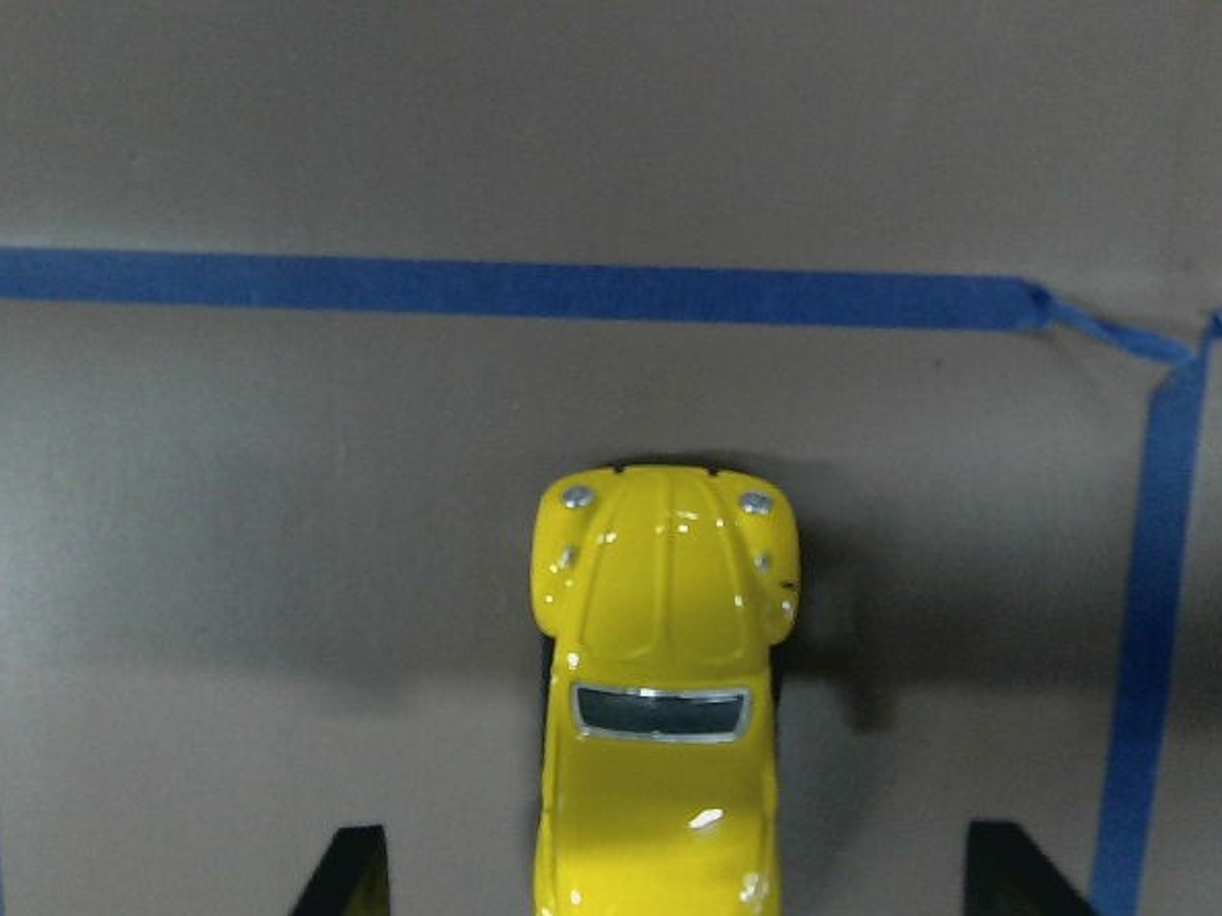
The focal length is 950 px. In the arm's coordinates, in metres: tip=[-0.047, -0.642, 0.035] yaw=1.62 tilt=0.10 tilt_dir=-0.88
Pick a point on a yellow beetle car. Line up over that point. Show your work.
Yellow beetle car: pixel (658, 721)
Going straight down, the gripper lands at: (680, 837)
Gap right in the picture ≈ -0.004 m
Gap up in the picture ≈ 0.019 m
Picture right, in the arm's axes = (cos(yaw), sin(yaw)) = (cos(1.62), sin(1.62)) = (-0.049, 0.999)
Picture up, in the arm's axes = (-sin(yaw), cos(yaw)) = (-0.999, -0.049)
Move = gap right × picture right + gap up × picture up = -0.004 × (-0.049, 0.999) + 0.019 × (-0.999, -0.049) = (-0.019, -0.005) m
Target = tip + move = (-0.047, -0.642) + (-0.019, -0.005) = (-0.066, -0.647) m
Distance to move = √((-0.019)² + (-0.005)²) = 0.01965 m
Lined up before the move (within 0.02 m)? 0.01965 < 0.02, so yes
